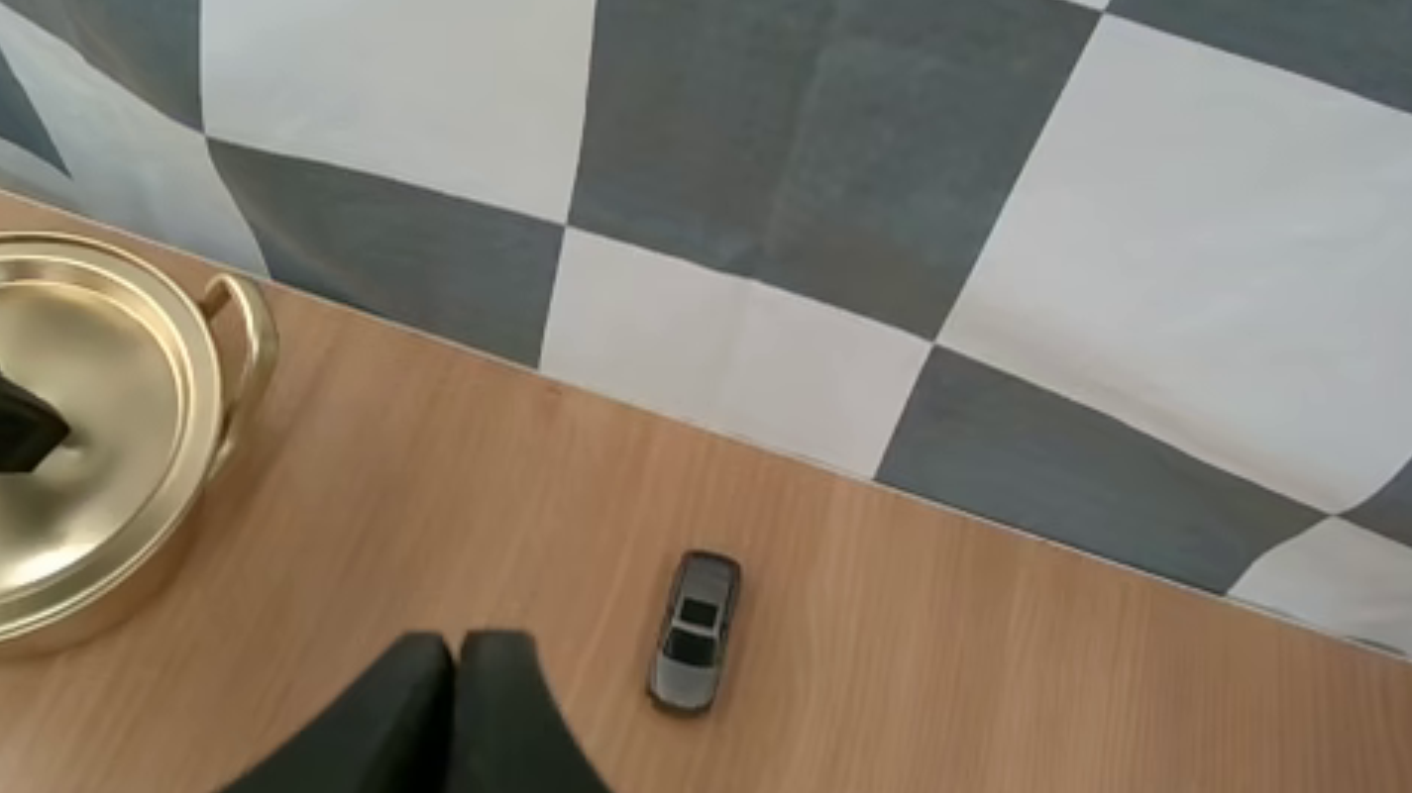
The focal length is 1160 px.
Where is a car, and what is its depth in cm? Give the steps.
Location: (691, 634)
Edge pixels: (677, 710), (714, 554)
Apparent span = √((714 - 677)² + (710 - 554)²) = 160 px
True span ≈ 6.3 cm
Depth = focal length · true span / apparent span = 1160 · 6.3 / 160 = 45.7 cm
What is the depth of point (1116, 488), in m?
0.470
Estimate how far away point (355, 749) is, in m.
0.087
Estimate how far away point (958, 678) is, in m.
0.466
